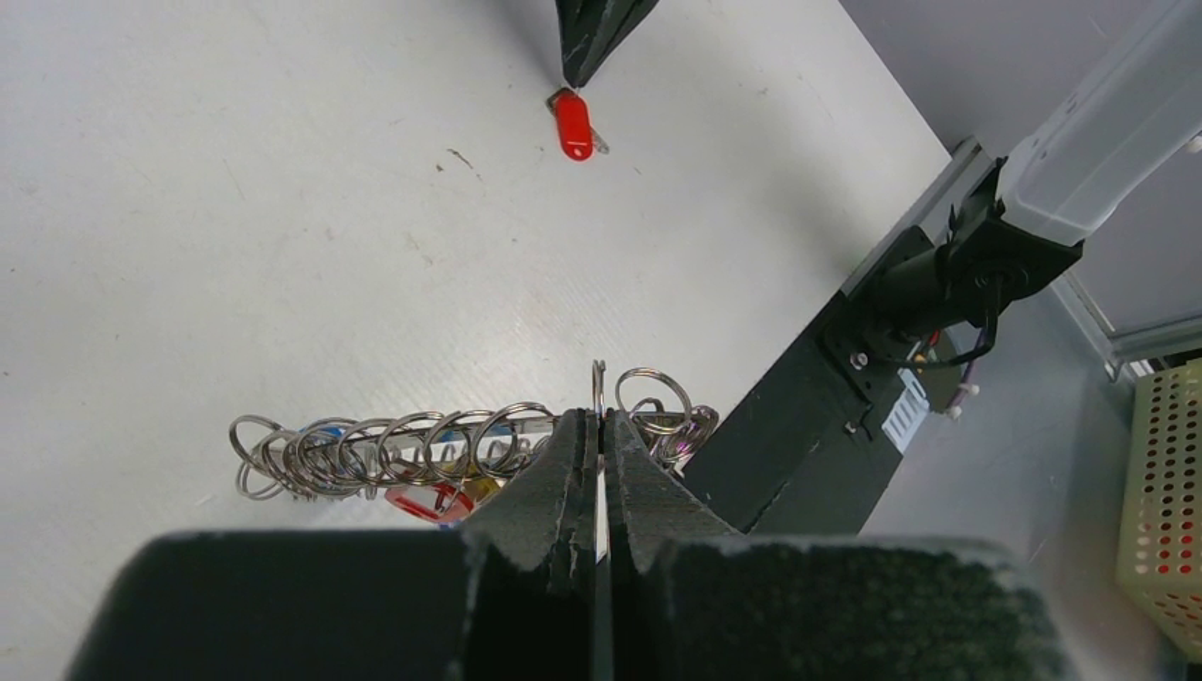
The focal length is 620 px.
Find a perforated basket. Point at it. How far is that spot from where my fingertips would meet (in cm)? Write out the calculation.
Where the fingertips would meet: pixel (601, 423), depth ≈ 14.9 cm
Perforated basket: pixel (1168, 511), depth ≈ 58.2 cm
Forward = object depth - fingertip depth = 58.2 - 14.9 = 43.3 cm
Right of the fingertips ≈ 53.9 cm
Down from the fingertips ≈ 13.9 cm
Distance = sqrt(forward^2 + right^2 + down^2) = sqrt(43.3^2 + 53.9^2 + 13.9^2) = 70.5 cm
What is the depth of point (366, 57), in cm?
36.9
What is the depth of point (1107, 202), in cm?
35.5
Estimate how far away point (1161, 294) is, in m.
0.65
